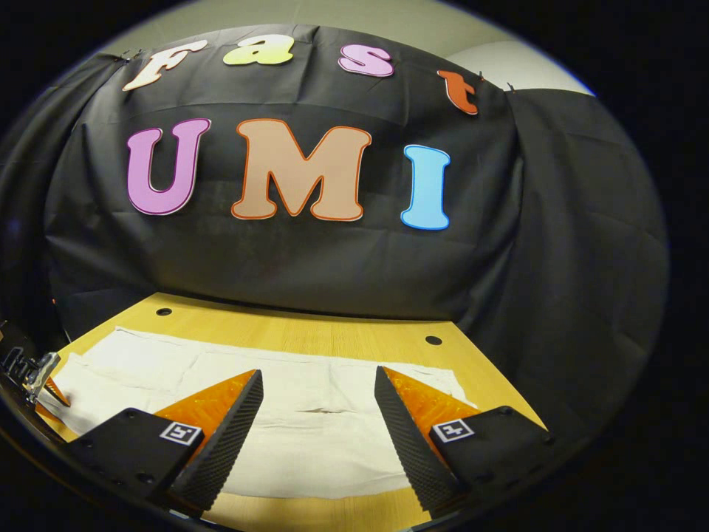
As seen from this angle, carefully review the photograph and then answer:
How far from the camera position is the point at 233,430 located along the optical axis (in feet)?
0.245

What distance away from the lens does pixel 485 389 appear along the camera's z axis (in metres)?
0.428

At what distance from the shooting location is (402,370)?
502 mm

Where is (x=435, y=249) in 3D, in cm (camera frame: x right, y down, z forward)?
(25.3, -5.9, 70.7)

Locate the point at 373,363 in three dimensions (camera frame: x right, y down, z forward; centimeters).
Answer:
(5.1, 25.7, 51.2)

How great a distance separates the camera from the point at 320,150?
53.6 cm

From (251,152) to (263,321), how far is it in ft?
1.709

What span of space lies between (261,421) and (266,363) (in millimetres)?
173

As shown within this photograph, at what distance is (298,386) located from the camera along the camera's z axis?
38.5 cm

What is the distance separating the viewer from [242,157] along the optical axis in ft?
1.573

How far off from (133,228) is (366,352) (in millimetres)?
743

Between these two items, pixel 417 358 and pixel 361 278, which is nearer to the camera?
pixel 417 358

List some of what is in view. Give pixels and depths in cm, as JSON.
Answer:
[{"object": "wooden table", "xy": [317, 336], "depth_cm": 60.5}]

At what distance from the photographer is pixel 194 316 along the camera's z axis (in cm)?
54.3

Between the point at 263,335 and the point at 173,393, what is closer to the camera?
the point at 173,393

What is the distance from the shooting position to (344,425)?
0.303 meters

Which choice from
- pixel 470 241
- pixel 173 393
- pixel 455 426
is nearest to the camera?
pixel 455 426

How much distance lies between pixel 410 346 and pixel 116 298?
92.0cm
